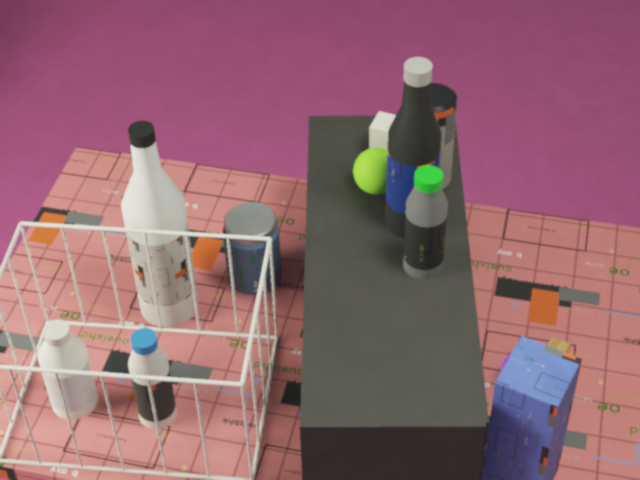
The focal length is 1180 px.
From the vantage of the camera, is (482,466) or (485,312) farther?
(485,312)

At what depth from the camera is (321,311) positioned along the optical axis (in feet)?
4.318

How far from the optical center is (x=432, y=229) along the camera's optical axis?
1.293m

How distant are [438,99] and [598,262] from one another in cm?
38.7

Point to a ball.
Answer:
[372,170]

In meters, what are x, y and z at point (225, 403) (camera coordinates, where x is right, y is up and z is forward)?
(-0.116, -0.200, 1.443)

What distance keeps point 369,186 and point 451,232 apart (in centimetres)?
11.3

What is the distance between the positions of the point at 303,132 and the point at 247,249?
163.0cm

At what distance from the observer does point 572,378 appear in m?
1.204

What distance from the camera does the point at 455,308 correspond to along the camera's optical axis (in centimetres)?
131.6

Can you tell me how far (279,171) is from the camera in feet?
9.830

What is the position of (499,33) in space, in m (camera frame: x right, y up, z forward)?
(0.518, 0.596, 3.403)

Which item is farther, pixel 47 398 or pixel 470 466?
pixel 47 398

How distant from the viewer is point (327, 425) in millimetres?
1205

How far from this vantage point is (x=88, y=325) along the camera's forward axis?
5.023 ft

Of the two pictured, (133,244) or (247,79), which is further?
(247,79)

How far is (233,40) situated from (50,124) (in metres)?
0.598

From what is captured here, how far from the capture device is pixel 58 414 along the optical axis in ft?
4.694
